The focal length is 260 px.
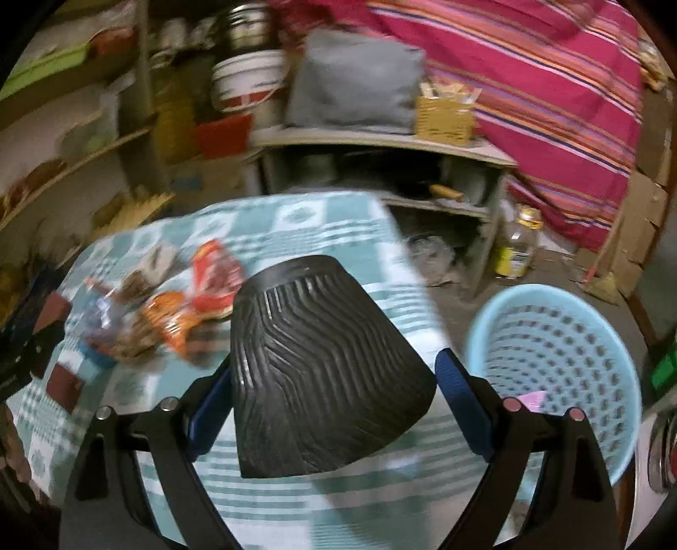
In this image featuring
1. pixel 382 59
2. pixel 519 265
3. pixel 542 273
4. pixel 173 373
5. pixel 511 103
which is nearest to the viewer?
pixel 173 373

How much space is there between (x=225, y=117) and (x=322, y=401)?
41.90 inches

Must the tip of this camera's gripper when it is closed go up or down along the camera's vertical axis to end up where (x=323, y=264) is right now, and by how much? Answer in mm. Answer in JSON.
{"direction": "up", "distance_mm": 42}

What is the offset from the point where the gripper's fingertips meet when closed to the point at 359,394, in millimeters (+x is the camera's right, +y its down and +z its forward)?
(5, 2, -51)

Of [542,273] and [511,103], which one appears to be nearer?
[511,103]

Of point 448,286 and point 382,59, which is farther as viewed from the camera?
point 448,286

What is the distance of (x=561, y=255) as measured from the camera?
1.092 meters

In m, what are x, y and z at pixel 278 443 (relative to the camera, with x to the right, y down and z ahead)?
(-0.019, 0.052, 0.069)

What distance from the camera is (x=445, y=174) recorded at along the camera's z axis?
799 mm

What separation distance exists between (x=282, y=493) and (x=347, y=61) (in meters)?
0.901

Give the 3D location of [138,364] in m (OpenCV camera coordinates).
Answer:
(-0.218, 0.094, 0.208)

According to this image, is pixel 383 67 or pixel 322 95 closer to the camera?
pixel 383 67

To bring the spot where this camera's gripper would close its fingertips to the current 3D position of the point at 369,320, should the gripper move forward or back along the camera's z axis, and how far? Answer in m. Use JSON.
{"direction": "back", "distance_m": 0.034}

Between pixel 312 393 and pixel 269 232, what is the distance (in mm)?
347

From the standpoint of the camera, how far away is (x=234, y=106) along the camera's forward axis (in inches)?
29.84

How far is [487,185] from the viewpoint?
2.185 ft

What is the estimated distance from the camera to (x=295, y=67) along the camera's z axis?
0.789 metres

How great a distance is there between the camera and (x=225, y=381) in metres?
0.088

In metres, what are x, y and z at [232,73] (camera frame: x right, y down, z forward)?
(-0.389, -0.737, 0.666)

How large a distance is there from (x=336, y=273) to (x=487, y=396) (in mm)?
74

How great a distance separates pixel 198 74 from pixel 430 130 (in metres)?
0.955

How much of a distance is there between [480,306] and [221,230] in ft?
2.979

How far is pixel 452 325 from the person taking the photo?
0.842m

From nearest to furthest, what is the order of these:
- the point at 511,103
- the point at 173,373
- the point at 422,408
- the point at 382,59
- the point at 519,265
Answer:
the point at 422,408, the point at 173,373, the point at 382,59, the point at 511,103, the point at 519,265

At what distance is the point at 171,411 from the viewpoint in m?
0.062

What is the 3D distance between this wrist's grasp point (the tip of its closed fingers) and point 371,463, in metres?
0.098

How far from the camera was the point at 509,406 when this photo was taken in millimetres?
65
